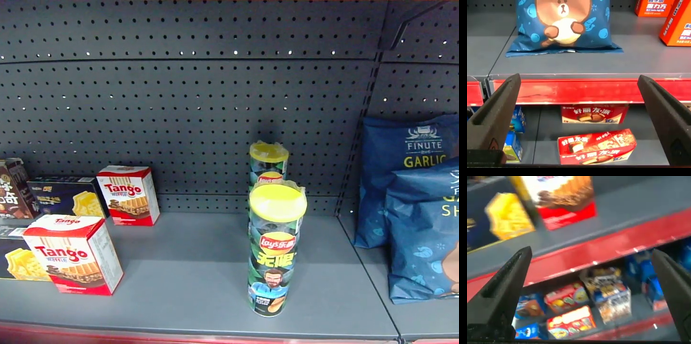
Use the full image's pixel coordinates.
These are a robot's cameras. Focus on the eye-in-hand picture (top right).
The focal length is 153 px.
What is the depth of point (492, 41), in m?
0.321
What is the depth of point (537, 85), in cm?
23.4
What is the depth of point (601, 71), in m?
0.247
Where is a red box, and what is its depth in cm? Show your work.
Position in the image: (598, 142)
Edge pixels: (558, 153), (636, 143)
Size in pixels = sqrt((636 - 558)^2 + (153 - 143)^2) = 79 px
Actual size ≈ 24.9 cm
Distance = focal length * actual size / size in pixels = 153 * 24.9 / 79 = 48.2 cm
